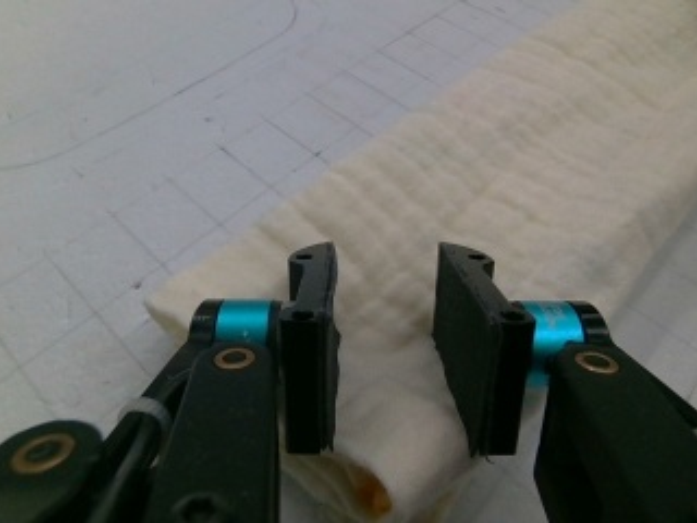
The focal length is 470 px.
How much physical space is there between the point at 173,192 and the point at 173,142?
0.022 metres

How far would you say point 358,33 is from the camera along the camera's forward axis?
0.196m

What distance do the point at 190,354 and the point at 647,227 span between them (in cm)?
11.7

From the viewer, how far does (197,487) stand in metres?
0.048

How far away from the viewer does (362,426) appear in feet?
0.273

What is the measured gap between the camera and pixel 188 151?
0.149 m

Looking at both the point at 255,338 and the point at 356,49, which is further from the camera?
the point at 356,49

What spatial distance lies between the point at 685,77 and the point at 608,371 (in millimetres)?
168

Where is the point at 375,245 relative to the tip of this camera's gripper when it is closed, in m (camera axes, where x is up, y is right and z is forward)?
(0.010, -0.002, 0.002)

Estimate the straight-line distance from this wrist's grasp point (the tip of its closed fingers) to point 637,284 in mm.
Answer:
65

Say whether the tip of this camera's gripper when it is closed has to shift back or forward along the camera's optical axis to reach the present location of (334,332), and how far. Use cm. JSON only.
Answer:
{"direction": "back", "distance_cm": 3.1}

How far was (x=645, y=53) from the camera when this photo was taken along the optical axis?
187mm

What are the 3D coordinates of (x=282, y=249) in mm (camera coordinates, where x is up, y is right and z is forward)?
(3, -16, 111)

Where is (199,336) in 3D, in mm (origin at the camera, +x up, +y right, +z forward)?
(-13, -25, 79)

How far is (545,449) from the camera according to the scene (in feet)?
0.232

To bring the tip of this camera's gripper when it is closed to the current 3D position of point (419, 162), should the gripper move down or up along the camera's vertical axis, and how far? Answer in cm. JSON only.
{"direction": "up", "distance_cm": 3.5}

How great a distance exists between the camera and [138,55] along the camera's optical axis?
176mm

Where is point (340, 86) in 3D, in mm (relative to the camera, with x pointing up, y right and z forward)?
(65, -3, 174)

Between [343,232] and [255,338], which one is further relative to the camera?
[343,232]

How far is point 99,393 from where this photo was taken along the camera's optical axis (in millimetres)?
103

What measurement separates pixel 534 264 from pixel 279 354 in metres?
0.067

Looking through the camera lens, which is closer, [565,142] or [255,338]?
[255,338]

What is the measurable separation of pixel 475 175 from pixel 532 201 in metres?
0.018

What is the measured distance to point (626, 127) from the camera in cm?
16.3

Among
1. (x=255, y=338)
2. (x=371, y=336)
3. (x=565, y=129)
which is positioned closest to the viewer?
(x=255, y=338)

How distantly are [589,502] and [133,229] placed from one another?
0.121 metres

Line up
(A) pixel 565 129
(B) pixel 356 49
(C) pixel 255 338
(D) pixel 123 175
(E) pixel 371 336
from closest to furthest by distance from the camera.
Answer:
(C) pixel 255 338 → (E) pixel 371 336 → (D) pixel 123 175 → (A) pixel 565 129 → (B) pixel 356 49
